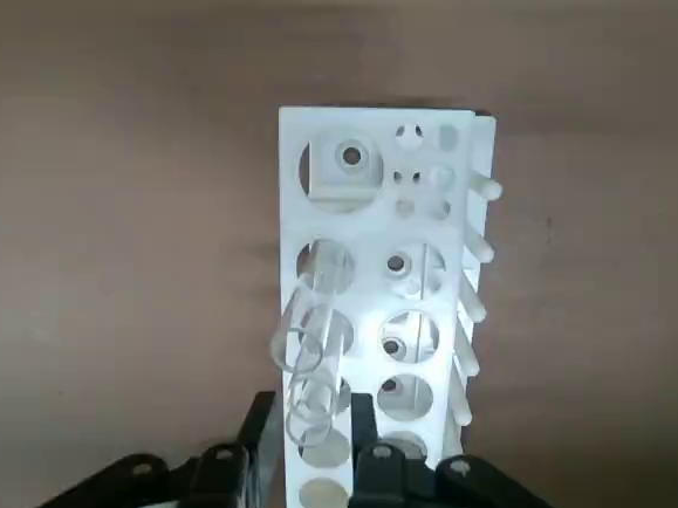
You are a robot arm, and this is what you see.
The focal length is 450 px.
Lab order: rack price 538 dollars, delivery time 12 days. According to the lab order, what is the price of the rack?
The rack's price is 538 dollars.
Would you say the test tube rack located at (295,476) or the spot at pixel (4,197) is farther from the camera?
the spot at pixel (4,197)
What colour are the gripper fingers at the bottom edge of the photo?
Black
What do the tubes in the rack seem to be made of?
They seem to be made of clear glass or plastic.
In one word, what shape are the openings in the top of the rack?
Round
Give the 3D distance separating the test tube rack located at (295,476) and the spot at pixel (24,279). Report lengths in centimetres.
21.7 centimetres
